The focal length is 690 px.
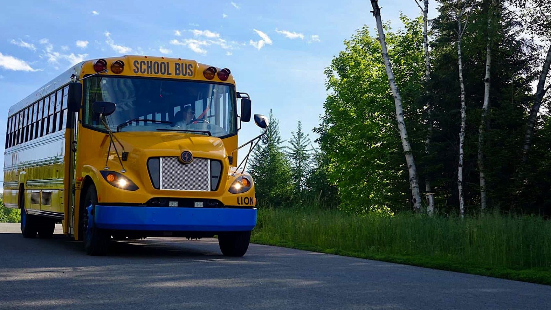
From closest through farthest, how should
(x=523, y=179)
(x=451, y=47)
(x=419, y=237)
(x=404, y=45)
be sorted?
(x=419, y=237), (x=523, y=179), (x=451, y=47), (x=404, y=45)

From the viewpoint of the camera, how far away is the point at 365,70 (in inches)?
1978

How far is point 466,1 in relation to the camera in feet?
102

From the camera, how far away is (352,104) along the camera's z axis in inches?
1973

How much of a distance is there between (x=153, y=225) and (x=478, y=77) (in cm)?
2652

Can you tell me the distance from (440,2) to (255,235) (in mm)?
20910

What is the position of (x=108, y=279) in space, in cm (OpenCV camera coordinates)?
(-203, 150, 831)

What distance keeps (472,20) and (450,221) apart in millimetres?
20630

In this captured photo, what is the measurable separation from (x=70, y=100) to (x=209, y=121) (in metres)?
2.46

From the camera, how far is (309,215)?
60.2ft

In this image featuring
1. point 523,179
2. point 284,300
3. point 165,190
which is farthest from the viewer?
point 523,179

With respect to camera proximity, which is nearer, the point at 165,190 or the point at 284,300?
the point at 284,300

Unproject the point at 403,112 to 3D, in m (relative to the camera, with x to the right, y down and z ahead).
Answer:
(6.98, -2.29, 37.34)

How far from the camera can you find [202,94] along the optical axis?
498 inches

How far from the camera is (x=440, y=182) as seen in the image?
3544 cm

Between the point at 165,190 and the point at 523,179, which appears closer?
the point at 165,190

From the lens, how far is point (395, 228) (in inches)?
592

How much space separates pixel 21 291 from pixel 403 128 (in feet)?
77.4

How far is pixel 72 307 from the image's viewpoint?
20.4ft

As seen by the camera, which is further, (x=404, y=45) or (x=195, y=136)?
(x=404, y=45)

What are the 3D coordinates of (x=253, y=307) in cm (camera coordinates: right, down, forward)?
(-20, 141, 637)

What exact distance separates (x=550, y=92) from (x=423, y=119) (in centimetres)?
666

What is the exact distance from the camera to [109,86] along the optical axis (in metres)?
12.3
